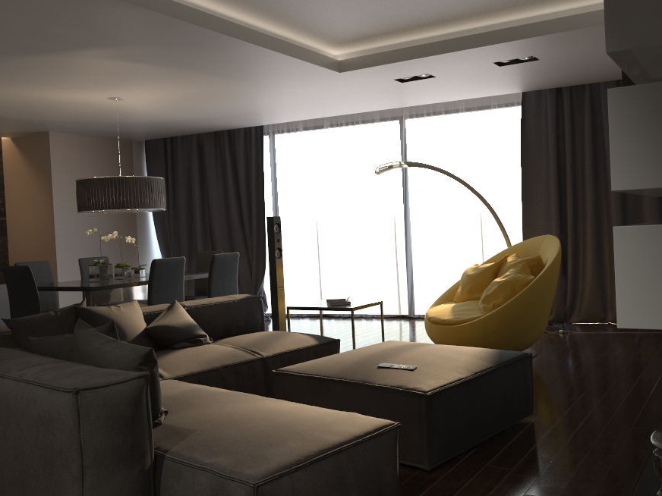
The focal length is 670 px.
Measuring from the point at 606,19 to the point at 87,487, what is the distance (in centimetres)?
203

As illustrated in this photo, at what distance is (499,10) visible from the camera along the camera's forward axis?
4815 mm

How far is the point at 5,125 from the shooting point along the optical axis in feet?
25.9

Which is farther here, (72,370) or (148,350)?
(148,350)

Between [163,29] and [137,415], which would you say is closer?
[137,415]

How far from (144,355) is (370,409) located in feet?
3.76

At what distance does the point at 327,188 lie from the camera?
8575 millimetres

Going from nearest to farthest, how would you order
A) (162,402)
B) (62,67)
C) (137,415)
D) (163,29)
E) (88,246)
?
(137,415), (162,402), (163,29), (62,67), (88,246)

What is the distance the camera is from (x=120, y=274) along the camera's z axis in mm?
6568

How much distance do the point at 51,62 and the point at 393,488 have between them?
168 inches

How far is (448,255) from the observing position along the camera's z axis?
7876 mm

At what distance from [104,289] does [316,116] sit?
3387mm

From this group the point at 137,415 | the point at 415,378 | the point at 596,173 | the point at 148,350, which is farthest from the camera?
the point at 596,173

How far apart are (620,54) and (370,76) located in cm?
531

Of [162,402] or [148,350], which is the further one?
[162,402]

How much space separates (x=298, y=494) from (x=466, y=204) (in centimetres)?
602

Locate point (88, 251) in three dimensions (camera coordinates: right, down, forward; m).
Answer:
(-3.10, 0.04, 8.86)

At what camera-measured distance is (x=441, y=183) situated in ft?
25.8

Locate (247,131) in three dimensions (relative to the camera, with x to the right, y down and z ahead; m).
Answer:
(-1.10, -1.55, 9.00)

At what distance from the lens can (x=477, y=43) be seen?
5.11m

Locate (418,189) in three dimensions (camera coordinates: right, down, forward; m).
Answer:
(1.07, -0.71, 8.08)

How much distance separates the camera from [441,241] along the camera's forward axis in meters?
7.98

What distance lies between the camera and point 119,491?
2.22 meters
